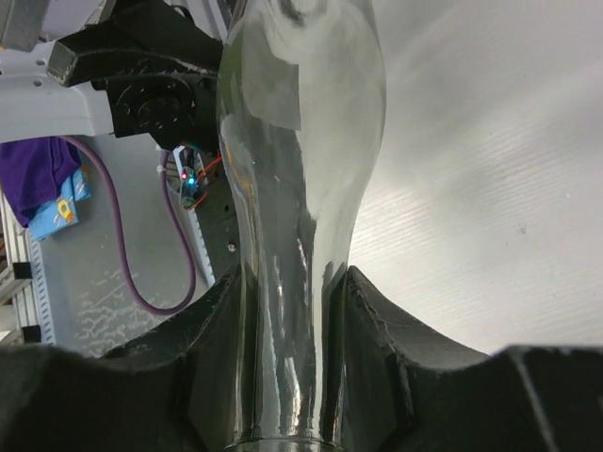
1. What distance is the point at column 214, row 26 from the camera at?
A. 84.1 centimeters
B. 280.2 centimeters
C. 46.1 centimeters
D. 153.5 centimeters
C.
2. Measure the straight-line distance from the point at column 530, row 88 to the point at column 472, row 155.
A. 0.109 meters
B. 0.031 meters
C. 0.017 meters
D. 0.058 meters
D.
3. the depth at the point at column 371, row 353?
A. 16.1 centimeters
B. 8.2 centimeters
B.
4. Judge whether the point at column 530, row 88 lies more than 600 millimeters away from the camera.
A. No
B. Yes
A.
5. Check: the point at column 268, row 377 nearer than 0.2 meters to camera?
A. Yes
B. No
A.
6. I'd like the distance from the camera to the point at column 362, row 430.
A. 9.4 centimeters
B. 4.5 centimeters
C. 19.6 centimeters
A.
